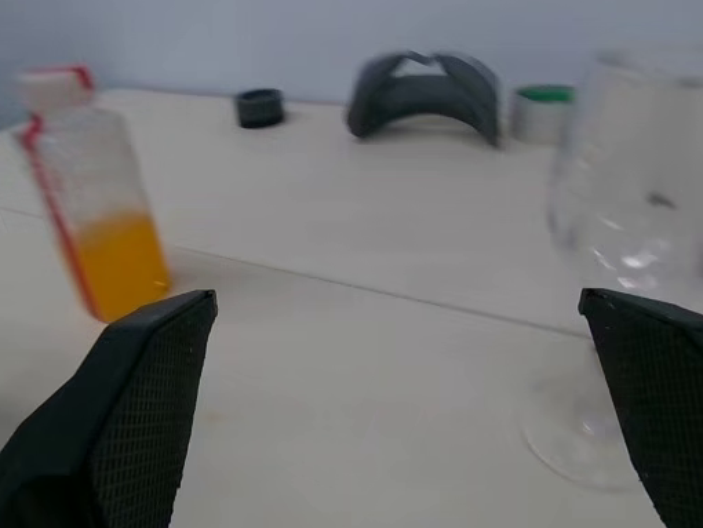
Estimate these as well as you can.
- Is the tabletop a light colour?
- Yes, the tabletop is a light colour.
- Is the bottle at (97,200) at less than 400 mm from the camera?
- yes
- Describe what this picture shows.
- Two black gripper fingers reach over a pale tabletop that holds a clear bottle of orange liquid, a stemmed glass, a dark curved object and a couple of small round items.
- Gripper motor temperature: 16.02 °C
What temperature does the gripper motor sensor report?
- The gripper motor sensor reports 16.02 °C.
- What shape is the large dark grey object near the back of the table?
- Curved, like an arch
